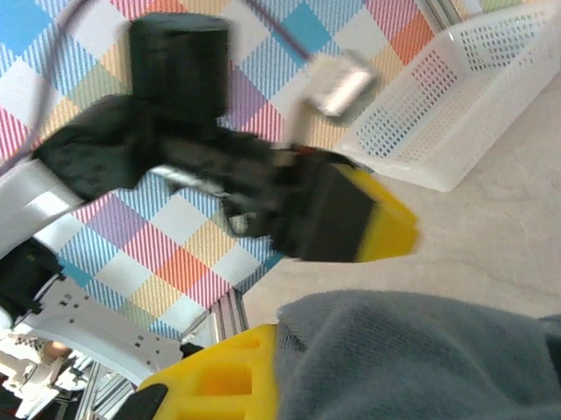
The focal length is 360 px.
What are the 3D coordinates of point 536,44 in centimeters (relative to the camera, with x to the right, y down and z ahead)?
(35.4, -22.9, 49.7)

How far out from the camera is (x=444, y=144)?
487mm

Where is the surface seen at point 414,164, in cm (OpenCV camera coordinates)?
(18.6, -6.3, 50.2)

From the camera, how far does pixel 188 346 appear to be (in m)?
0.52

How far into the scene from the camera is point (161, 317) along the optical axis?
0.82 metres

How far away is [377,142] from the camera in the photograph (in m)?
0.72

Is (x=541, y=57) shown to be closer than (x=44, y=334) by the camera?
No

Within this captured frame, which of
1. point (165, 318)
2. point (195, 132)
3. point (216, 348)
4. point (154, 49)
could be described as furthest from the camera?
point (165, 318)

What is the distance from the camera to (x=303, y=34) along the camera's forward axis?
684mm

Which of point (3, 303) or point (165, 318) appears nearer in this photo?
point (3, 303)

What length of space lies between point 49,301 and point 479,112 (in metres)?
0.60

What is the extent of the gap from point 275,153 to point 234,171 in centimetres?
3.1

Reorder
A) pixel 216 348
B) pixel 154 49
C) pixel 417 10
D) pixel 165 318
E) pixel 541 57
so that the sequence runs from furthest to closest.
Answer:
1. pixel 165 318
2. pixel 417 10
3. pixel 541 57
4. pixel 154 49
5. pixel 216 348

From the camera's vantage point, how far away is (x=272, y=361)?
0.233ft

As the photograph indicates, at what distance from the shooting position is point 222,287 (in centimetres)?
83.7

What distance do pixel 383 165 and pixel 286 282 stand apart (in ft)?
0.95

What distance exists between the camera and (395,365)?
6.9 centimetres

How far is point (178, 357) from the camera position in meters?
0.50

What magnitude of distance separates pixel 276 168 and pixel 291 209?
2.8 centimetres

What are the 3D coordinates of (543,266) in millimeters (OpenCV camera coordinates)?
(286, 62, 392)

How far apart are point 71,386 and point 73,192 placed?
122.5 cm

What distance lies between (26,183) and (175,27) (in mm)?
173

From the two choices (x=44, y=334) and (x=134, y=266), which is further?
(x=134, y=266)
